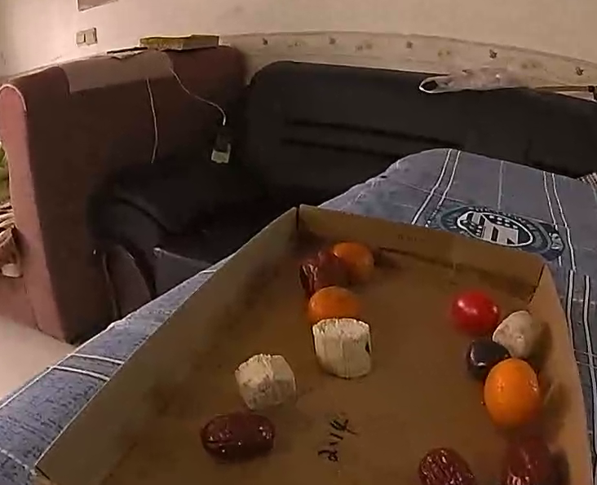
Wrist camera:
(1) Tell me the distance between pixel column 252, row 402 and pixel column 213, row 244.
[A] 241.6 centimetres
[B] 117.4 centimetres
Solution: B
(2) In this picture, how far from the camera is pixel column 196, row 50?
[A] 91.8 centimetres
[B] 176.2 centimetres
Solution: B
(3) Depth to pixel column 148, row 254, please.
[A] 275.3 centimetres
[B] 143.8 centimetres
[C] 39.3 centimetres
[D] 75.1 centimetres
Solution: B
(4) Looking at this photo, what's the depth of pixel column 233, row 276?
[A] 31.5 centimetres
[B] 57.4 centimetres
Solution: A
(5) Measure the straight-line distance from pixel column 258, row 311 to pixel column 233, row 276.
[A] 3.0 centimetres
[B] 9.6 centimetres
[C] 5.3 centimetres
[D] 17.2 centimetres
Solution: A
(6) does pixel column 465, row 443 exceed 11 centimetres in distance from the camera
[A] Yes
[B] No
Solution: A
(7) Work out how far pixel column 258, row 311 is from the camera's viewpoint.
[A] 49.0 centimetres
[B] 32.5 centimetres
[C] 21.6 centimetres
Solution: B
